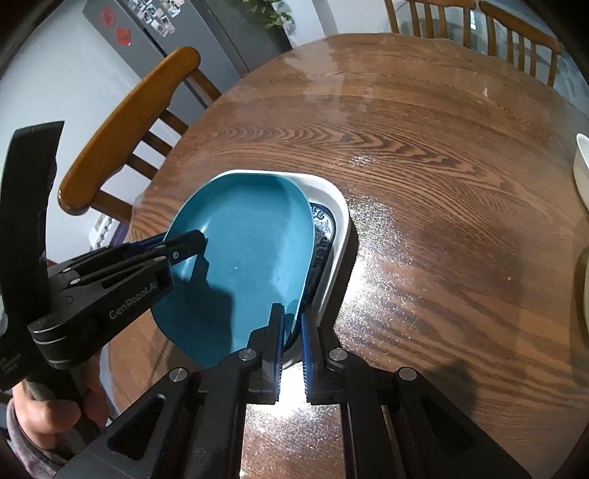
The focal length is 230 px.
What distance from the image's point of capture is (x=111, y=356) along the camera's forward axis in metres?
0.204

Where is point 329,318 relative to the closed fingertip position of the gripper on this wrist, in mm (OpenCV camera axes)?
(23, 7, 13)

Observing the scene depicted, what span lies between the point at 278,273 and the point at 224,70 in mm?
1125

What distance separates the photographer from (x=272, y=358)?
74mm

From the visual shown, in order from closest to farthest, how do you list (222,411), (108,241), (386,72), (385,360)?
(222,411), (385,360), (386,72), (108,241)

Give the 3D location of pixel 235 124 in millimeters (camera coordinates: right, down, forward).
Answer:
(-78, -175, 269)

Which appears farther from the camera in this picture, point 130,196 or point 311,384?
point 130,196

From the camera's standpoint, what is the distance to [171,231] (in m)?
0.169

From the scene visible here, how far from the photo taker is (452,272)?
0.404ft

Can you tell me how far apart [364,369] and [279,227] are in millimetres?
101

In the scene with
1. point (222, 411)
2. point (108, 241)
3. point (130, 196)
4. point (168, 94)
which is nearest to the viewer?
point (222, 411)

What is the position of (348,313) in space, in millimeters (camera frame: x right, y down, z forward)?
(35, 39, 139)

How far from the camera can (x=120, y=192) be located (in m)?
1.157

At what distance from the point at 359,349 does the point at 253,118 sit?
0.934ft

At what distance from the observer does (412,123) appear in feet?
0.571

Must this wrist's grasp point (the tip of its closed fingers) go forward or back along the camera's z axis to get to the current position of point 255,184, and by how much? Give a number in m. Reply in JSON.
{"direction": "forward", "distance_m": 0.023}

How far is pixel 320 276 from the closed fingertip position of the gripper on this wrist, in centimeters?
2.7

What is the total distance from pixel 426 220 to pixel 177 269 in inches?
7.57

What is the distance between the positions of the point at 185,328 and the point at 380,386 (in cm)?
13.1

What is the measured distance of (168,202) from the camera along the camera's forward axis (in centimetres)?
25.5

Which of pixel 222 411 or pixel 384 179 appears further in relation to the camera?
pixel 384 179

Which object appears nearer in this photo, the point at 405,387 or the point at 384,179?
the point at 405,387

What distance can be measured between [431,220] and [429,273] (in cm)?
3.9

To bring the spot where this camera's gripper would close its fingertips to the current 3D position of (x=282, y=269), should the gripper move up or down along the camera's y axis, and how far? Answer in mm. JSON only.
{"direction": "up", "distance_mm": 26}

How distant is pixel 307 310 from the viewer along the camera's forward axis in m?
0.107

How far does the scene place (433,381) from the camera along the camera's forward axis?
0.340 feet

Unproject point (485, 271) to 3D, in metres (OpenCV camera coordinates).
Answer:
(0.131, 0.013, 0.113)
